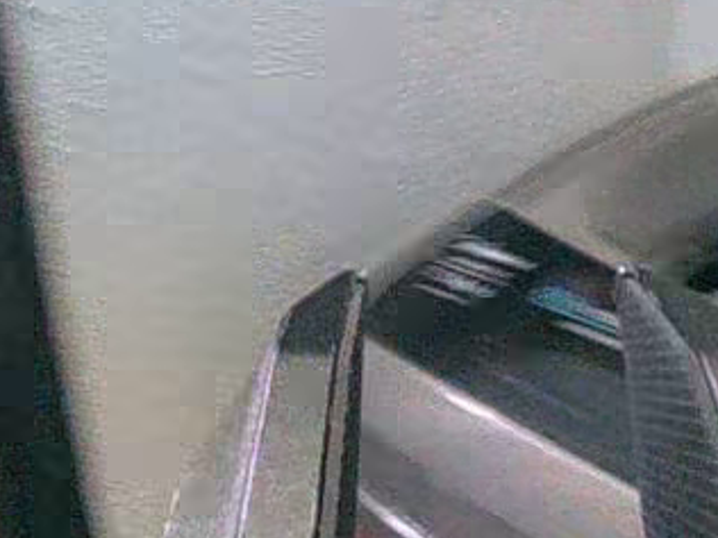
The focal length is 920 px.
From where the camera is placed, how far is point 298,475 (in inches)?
3.02

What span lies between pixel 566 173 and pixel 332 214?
0.195 meters

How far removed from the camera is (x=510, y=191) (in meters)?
0.504

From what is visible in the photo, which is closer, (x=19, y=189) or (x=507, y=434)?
(x=507, y=434)

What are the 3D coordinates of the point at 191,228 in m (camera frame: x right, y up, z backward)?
(-0.105, 0.027, -0.591)

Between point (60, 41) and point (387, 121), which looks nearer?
point (60, 41)

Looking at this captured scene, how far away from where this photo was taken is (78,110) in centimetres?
51.6

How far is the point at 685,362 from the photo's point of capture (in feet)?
0.292

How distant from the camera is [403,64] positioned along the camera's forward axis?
673 millimetres

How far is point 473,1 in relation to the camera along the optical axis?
71.1cm

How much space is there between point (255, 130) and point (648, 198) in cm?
25.4

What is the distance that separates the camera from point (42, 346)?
1.845ft

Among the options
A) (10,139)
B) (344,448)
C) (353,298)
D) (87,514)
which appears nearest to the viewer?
(344,448)

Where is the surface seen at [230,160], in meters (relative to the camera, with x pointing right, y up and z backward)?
(-0.082, 0.071, -0.593)

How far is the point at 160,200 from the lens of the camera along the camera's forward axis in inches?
22.45

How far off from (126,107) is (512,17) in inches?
13.88

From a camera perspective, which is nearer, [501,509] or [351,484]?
[351,484]

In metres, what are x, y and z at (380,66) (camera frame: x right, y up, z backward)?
(0.016, 0.147, -0.657)

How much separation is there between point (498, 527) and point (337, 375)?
0.249 m

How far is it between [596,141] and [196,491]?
0.510 metres

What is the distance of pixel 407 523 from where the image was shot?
1.168 feet

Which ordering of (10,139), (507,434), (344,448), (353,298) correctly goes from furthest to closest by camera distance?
(10,139)
(507,434)
(353,298)
(344,448)

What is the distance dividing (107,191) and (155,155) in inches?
1.41
